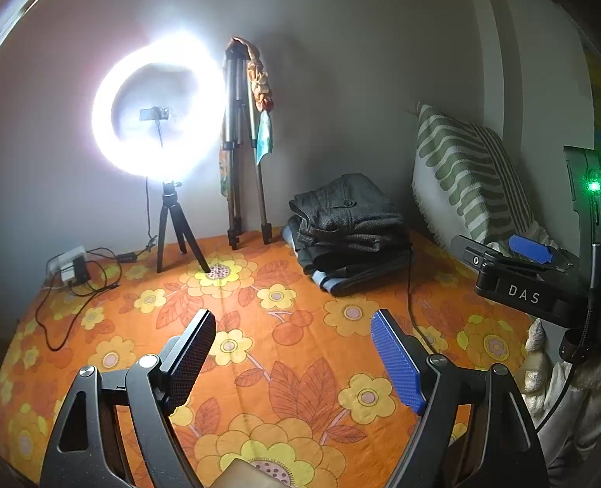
depth check: pixel (188, 140) beyond pixel (203, 377)? (yes/no)
yes
I need to know which of pixel (254, 370) and pixel (369, 445) is farther from the camera. Answer in a sentence.
Pixel (254, 370) sits farther back.
What's the camera depth reading for pixel (145, 259)? Measure in cm. Tell me briefly.
51.7 cm or so.
Could you estimate how far pixel (186, 210) is from the camera? Measure in cm. Tell me briefly.
Estimated at 56.7 cm.
how far apart pixel (188, 140) and pixel (186, 210)
Measure in cm. Answer in a sentence.
They're about 18.8 cm apart.
distance camera pixel (398, 81)
Measure in cm. Tell me briefly.
About 57.6 cm.
